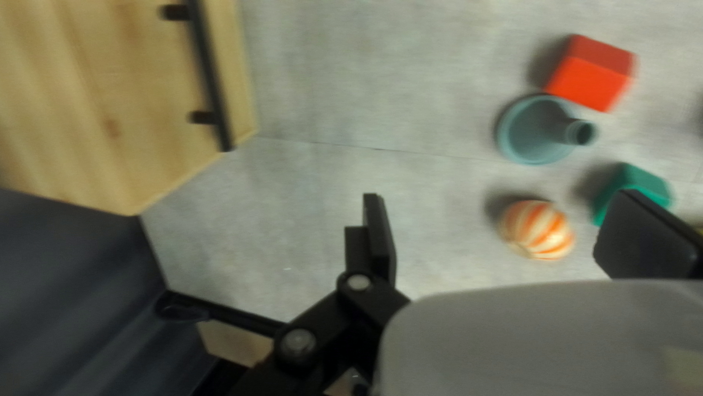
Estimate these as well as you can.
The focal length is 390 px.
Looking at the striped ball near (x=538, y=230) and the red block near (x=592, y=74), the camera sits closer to the red block.
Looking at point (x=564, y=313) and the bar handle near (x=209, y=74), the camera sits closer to point (x=564, y=313).
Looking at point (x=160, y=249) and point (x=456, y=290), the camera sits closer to point (x=456, y=290).
